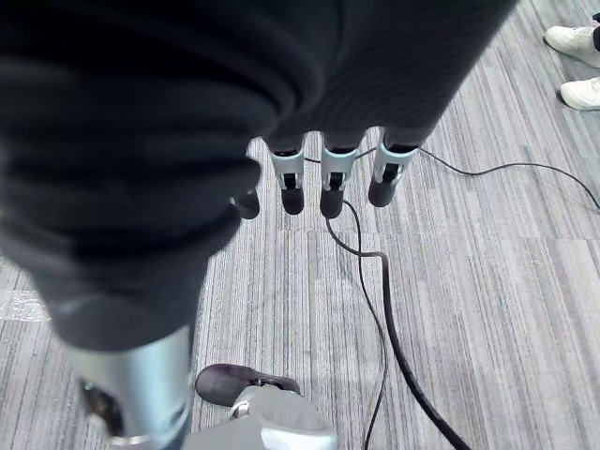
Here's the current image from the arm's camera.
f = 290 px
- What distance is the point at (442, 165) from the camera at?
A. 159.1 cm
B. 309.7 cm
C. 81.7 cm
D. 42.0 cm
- C
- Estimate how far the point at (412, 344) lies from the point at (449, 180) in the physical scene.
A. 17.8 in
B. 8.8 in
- A
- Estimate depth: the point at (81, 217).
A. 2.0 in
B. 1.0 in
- A
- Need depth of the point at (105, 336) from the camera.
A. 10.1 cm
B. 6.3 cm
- B
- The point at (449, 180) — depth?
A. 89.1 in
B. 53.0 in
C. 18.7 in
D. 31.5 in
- D
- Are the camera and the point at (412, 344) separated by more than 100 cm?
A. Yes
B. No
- B
